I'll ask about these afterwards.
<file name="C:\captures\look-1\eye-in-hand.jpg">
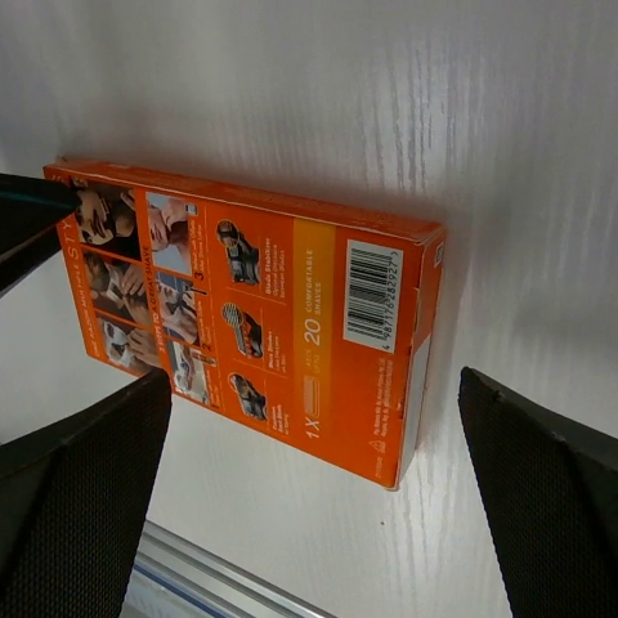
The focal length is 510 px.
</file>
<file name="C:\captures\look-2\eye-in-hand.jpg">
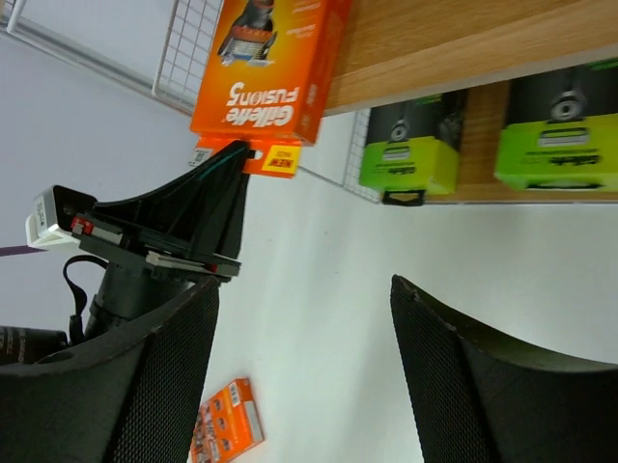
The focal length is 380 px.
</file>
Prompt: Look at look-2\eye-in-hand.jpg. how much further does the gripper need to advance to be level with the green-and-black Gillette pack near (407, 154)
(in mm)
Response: About 250 millimetres.

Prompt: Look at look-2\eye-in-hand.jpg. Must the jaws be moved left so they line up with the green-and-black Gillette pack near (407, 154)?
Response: No.

